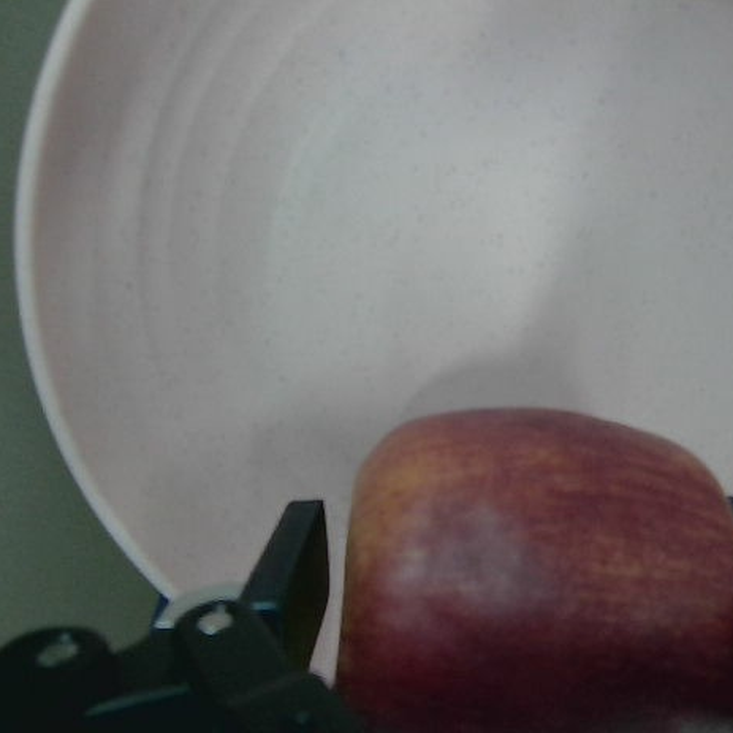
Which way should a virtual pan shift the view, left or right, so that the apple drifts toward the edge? left
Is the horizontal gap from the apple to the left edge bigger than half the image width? yes
